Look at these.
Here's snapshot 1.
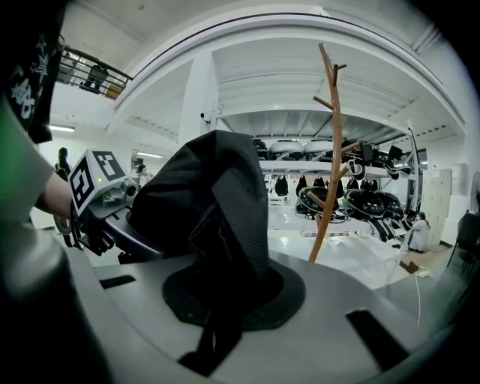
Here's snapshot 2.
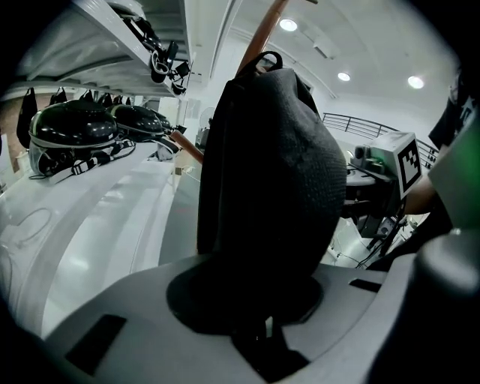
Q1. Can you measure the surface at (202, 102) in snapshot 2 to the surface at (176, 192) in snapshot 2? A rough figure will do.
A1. 3770 mm

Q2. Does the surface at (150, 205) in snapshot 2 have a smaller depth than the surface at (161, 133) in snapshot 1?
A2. yes

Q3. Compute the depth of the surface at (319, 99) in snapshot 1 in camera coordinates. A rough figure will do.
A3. 319 mm

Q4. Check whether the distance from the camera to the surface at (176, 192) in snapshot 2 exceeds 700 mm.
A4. yes

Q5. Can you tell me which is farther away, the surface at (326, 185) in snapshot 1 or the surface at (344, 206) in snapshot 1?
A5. the surface at (326, 185) in snapshot 1

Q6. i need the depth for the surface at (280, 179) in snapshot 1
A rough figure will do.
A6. 1301 mm

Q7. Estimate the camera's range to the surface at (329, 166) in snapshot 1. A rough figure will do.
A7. 640 mm

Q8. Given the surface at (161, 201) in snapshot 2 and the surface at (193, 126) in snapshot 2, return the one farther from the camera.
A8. the surface at (193, 126) in snapshot 2

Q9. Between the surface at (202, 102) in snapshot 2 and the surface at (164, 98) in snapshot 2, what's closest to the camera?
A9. the surface at (164, 98) in snapshot 2

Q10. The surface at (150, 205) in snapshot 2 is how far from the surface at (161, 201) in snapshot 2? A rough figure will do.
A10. 674 mm

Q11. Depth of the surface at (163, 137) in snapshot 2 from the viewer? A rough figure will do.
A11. 666 mm

